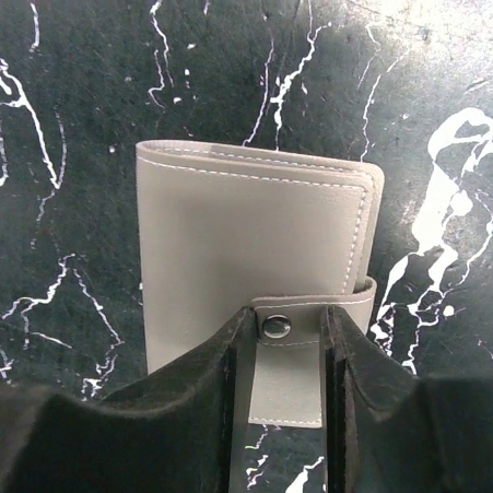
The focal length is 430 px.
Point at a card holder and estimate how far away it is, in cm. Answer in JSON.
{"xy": [263, 230], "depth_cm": 13.7}
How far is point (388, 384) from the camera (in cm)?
7.9
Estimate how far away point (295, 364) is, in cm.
16.5
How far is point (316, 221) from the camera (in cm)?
13.5
